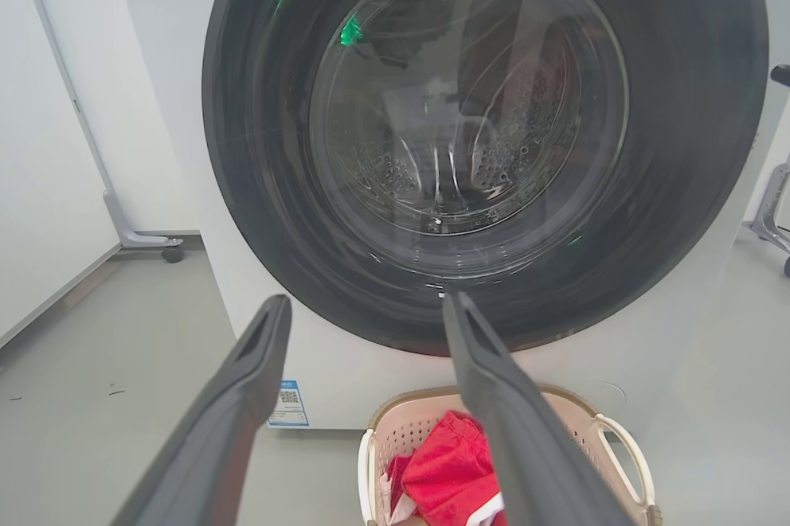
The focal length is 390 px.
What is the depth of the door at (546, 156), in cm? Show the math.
Actual size ≈ 40.8 cm
Edges: (209, 156), (746, 156)
Apparent size = 746 - 209 = 537 px
Depth = focal length * actual size / apparent size = 390 * 40.8 / 537 = 29.6 cm
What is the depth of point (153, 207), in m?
0.963
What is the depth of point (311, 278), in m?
0.395
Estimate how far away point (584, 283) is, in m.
0.350
